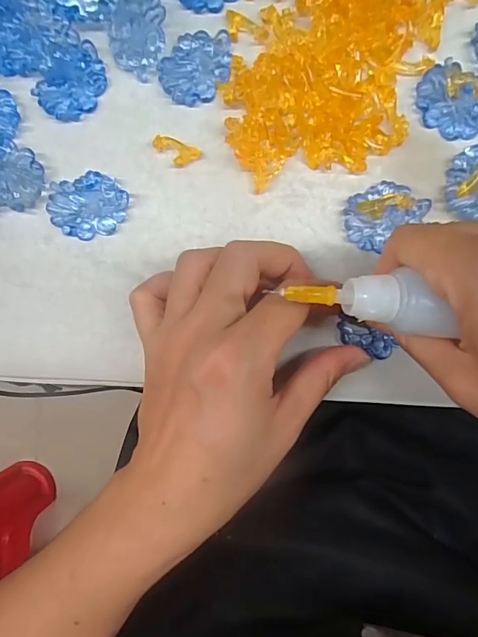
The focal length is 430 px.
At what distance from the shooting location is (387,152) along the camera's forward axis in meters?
0.202

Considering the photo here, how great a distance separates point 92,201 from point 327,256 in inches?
4.51

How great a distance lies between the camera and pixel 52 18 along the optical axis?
200mm

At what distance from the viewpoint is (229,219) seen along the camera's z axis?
0.206m

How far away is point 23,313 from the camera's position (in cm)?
20.9

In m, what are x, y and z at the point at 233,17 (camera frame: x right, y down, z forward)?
(-0.003, -0.142, 0.204)

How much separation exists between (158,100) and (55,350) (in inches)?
5.16

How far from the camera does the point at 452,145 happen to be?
0.657 ft

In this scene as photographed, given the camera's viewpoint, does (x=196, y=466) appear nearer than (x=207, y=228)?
Yes

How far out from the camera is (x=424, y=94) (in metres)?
0.198

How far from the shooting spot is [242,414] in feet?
0.500

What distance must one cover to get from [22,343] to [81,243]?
5.6 cm

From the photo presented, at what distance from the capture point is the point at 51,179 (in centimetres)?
20.7

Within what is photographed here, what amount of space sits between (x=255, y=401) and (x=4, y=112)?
7.29 inches

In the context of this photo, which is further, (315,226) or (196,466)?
(315,226)

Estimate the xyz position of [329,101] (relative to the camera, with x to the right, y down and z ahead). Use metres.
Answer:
(0.041, -0.099, 0.197)

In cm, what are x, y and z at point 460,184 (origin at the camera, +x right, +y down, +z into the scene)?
(10.0, -6.0, 19.4)

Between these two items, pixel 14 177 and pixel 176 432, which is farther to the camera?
pixel 14 177

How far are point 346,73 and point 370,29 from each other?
0.071ft

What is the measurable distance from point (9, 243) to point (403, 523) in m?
0.272

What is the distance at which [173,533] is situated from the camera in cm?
16.1
